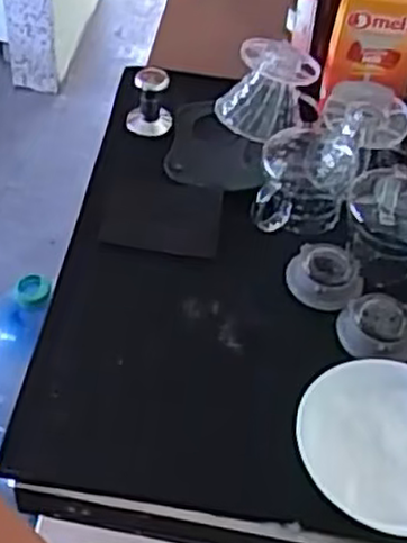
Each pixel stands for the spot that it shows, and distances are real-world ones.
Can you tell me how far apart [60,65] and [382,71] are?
5.465 ft

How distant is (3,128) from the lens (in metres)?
2.346

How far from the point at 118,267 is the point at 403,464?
35.4cm

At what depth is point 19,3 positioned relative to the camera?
7.283ft

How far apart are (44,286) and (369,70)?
610 mm

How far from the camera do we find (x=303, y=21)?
1092 mm

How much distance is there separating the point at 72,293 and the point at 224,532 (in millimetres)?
292

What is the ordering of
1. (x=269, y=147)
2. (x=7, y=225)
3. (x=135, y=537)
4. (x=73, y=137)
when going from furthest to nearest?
(x=73, y=137) → (x=7, y=225) → (x=269, y=147) → (x=135, y=537)

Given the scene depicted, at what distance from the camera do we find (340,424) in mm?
763

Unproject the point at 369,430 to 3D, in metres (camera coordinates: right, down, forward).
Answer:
(0.145, 0.137, 0.756)

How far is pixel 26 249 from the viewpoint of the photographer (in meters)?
2.013

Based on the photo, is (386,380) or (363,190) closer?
(386,380)

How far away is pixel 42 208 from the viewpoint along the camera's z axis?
2.100 meters

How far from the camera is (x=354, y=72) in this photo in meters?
1.021

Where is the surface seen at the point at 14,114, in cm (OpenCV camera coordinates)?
(-56.0, -46.4, 238.7)

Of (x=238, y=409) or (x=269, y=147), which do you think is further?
(x=269, y=147)

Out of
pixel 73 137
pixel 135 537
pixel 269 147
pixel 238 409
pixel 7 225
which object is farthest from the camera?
pixel 73 137

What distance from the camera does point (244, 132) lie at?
102.5cm

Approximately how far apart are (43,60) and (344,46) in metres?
1.517

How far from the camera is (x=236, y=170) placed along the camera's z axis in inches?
38.94

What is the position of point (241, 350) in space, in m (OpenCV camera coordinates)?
(0.038, 0.079, 0.867)

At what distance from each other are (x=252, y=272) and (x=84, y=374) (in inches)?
8.21
